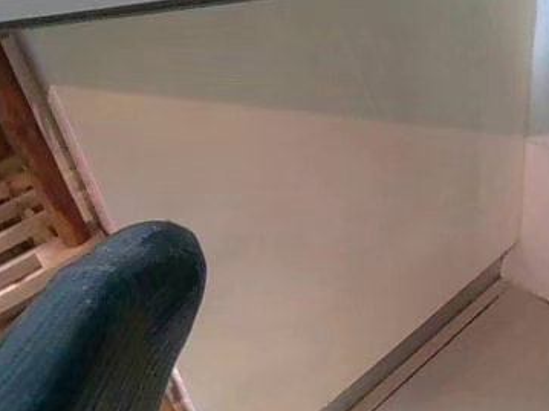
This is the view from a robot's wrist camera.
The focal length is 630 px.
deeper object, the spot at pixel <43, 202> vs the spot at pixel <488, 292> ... spot at pixel <488, 292>
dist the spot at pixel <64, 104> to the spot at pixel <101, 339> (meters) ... 0.418
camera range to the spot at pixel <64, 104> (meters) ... 0.459
